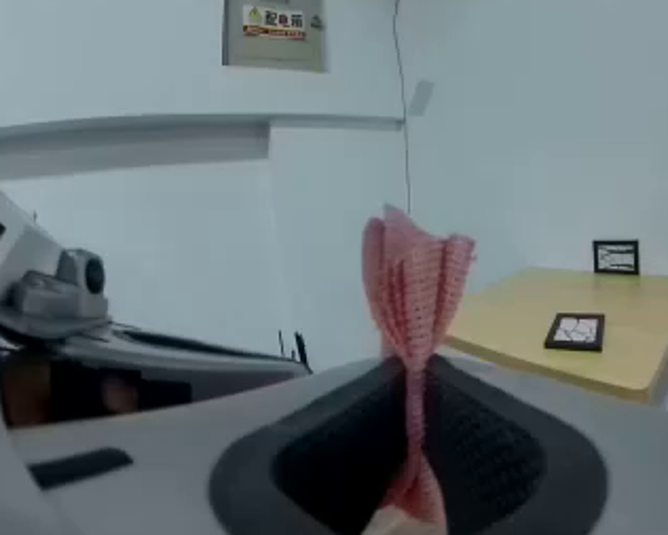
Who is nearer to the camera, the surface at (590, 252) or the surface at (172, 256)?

surface at (590, 252)

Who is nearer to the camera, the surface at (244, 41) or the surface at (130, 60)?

surface at (130, 60)

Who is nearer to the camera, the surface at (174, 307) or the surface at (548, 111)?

surface at (548, 111)

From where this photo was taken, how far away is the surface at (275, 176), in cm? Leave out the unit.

126.4

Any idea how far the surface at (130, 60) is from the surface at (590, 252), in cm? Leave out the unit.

172.4

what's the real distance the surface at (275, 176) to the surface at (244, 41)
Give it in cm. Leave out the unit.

57.6

